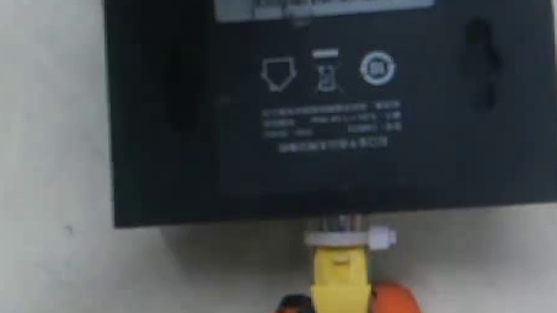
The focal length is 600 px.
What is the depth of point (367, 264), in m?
0.120
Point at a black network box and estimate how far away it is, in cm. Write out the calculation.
Location: (360, 71)
Edges: (110, 87), (554, 58)
Apparent size = √((554 − 110)² + (87 − 58)²) = 445 px
Physical size ≈ 8.3 cm
Depth = focal length × physical size / apparent size = 600 × 8.3 / 445 = 11.2 cm
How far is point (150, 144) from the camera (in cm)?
11.2
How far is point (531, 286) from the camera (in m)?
0.133
